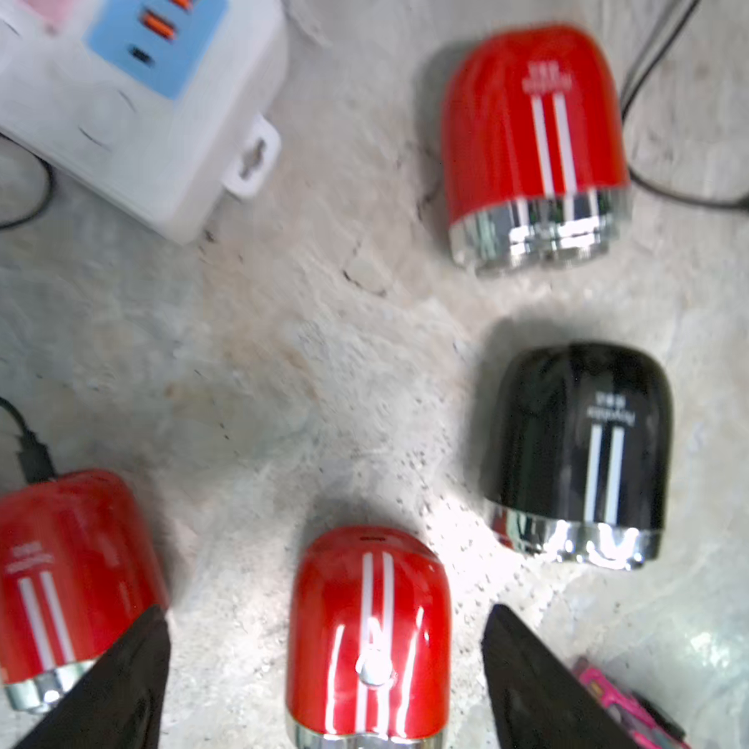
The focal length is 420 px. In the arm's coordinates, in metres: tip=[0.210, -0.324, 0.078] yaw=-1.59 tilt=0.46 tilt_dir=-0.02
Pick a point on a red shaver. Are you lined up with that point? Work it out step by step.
Red shaver: pixel (372, 617)
Where the gripper would land: (325, 529)
Offset right in the image ≈ 0.014 m
Offset up in the image ≈ -0.021 m
Image right, in the arm's axes = (cos(yaw), sin(yaw)) = (cos(-1.59), sin(-1.59)) = (-0.019, -1.000)
Image up, in the arm's axes = (-sin(yaw), cos(yaw)) = (1.000, -0.019)
Move = offset right * image right + offset up * image up = 0.014 * (-0.019, -1.000) + (-0.021) * (1.000, -0.019) = (-0.021, -0.014) m
New position = tip + move = (0.210, -0.324) + (-0.021, -0.014) = (0.189, -0.338) m
Distance to move = sqrt((-0.021)^2 + (-0.014)^2) = 0.025 m
Lined up (within 0.02 m)? 0.025 >= 0.02, so no
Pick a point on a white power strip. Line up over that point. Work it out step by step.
White power strip: pixel (160, 151)
Where the gripper would land: (325, 529)
Offset right in the image ≈ -0.051 m
Offset up in the image ≈ 0.118 m
Image right, in the arm's axes = (cos(yaw), sin(yaw)) = (cos(-1.59), sin(-1.59)) = (-0.019, -1.000)
Image up, in the arm's axes = (-sin(yaw), cos(yaw)) = (1.000, -0.019)
Move = offset right * image right + offset up * image up = -0.051 * (-0.019, -1.000) + 0.118 * (1.000, -0.019) = (0.119, 0.049) m
New position = tip + move = (0.210, -0.324) + (0.119, 0.049) = (0.329, -0.275) m
Distance to move = sqrt(0.119^2 + 0.049^2) = 0.129 m
Already lined up (within 0.02 m)? 0.129 >= 0.02, so no
